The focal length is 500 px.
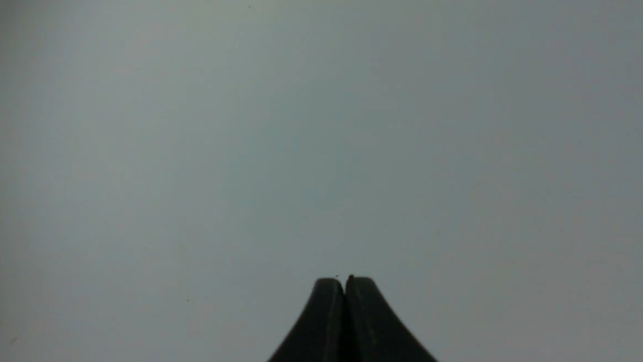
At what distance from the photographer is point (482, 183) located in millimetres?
299

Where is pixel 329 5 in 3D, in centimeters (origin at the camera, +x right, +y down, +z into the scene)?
(0.5, -11.1, 31.6)

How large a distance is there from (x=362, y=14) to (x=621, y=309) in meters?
0.23

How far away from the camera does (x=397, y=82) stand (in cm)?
30.9

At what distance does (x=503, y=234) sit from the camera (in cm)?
29.7

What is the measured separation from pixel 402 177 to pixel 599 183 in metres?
0.11

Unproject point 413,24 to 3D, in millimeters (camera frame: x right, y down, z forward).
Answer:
(57, -97, 310)

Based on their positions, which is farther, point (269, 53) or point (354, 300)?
point (269, 53)

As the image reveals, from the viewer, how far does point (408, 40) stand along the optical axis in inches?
12.17

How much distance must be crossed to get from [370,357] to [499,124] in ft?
0.82

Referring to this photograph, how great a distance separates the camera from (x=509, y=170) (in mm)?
299

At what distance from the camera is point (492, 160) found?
0.30 metres

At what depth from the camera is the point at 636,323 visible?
0.934 feet

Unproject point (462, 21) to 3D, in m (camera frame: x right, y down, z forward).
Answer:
(0.086, -0.098, 0.306)

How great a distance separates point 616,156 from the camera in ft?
0.96

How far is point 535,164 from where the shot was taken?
29.6 cm

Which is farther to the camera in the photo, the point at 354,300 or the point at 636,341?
the point at 636,341

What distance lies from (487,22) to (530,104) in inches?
2.22

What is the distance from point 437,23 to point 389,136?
0.07 metres

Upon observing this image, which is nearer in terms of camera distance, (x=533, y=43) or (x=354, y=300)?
(x=354, y=300)

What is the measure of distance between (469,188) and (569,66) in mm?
93
